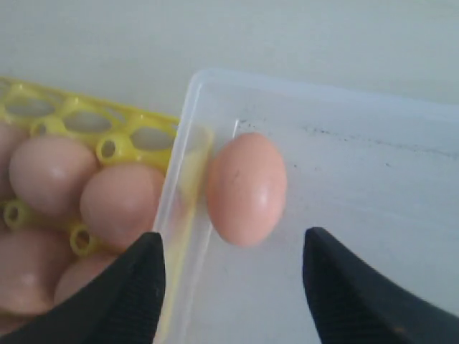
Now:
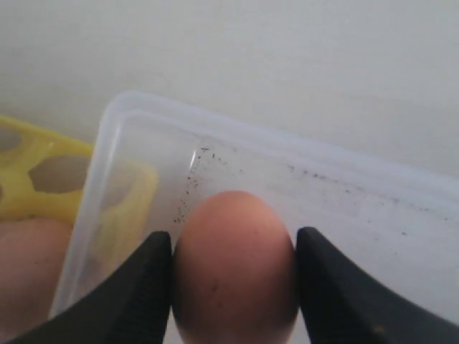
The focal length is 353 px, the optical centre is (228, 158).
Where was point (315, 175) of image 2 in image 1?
[322, 131]
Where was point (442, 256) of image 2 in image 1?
[414, 177]
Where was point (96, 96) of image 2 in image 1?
[162, 92]
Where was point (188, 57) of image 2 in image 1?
[226, 59]
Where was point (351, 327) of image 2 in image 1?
on the gripper
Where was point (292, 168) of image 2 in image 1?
[305, 127]
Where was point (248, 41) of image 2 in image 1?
[268, 44]
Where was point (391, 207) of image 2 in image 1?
[375, 147]
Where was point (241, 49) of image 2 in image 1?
[263, 50]
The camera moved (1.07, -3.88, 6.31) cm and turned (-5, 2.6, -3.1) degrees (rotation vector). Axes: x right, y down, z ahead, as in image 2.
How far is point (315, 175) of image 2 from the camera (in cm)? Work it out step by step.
Match in image 1: (322, 131)
Lens distortion: small
Corrected for the turn = (322, 131) rotated by (5, -2.6, 3.1) degrees = (308, 105)
Parallax in y = 105 - 175 = -70 px
Pixels from centre = 105 - 158 = -53 px
Depth = (focal length * move down - pixels from centre * move ahead) / parallax = (353 * (-3.88) - (-53) * 6.31) / (-70) = (-1369.64 - (-334.43)) / (-70) = -1035.21 / (-70) = 14.8 cm
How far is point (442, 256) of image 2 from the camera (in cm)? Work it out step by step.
Match in image 1: (414, 177)
Lens distortion: small
Corrected for the turn = (414, 177) rotated by (5, -2.6, 3.1) degrees = (393, 155)
Parallax in y = 155 - 256 = -101 px
Pixels from centre = 155 - 158 = -3 px
Depth = (focal length * move down - pixels from centre * move ahead) / parallax = (353 * (-3.88) - (-3) * 6.31) / (-101) = (-1369.64 - (-18.93)) / (-101) = -1350.71 / (-101) = 13.4 cm
